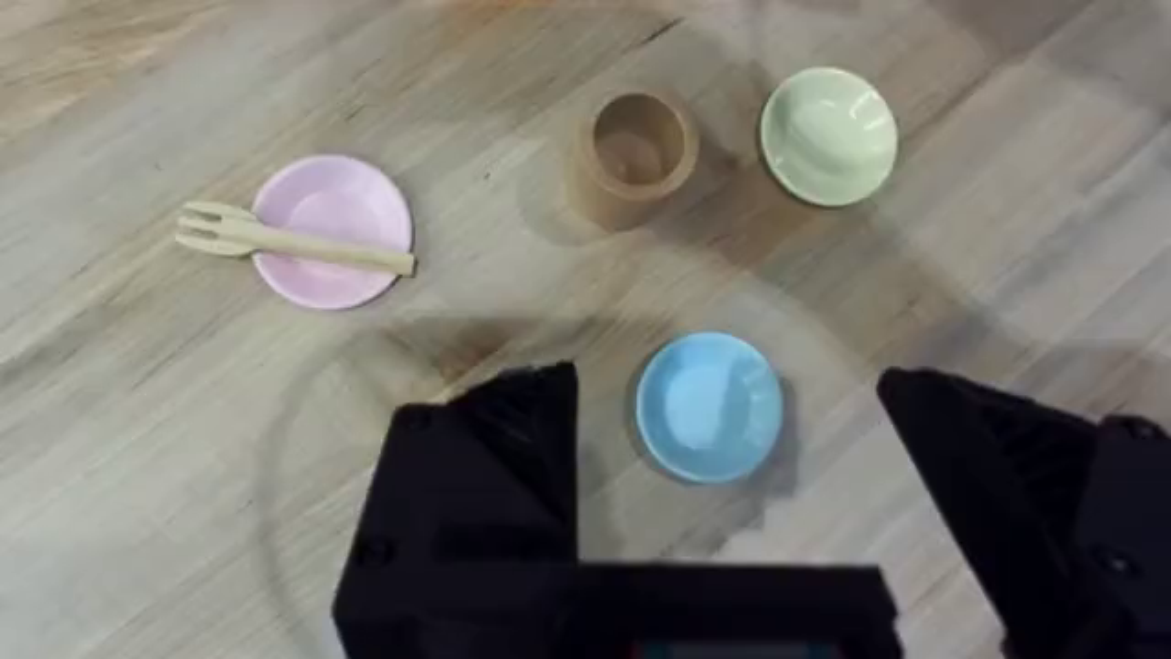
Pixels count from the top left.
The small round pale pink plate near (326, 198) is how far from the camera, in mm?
Maybe 342 mm.
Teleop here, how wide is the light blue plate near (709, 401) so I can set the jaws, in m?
The light blue plate near (709, 401): about 0.079 m.
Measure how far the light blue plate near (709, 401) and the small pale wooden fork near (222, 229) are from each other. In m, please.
About 0.259 m apart.
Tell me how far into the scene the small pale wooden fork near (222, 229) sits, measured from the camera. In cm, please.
Its depth is about 32.1 cm.
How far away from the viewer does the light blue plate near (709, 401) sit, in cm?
Approximately 35.8 cm.
